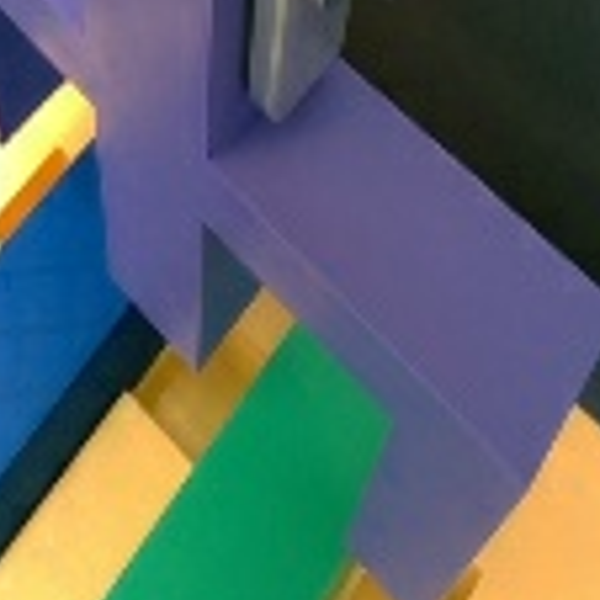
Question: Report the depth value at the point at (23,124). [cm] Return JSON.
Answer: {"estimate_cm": 25.1}

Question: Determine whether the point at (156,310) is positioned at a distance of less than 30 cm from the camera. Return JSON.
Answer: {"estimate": true}

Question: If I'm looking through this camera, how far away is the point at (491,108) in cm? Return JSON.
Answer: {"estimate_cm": 30.4}

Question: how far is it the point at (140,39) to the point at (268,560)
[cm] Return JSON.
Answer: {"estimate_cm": 9.7}

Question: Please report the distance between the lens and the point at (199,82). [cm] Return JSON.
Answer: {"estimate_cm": 14.3}

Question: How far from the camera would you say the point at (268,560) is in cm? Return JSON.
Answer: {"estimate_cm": 19.8}

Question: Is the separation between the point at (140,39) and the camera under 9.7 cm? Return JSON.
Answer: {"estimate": false}

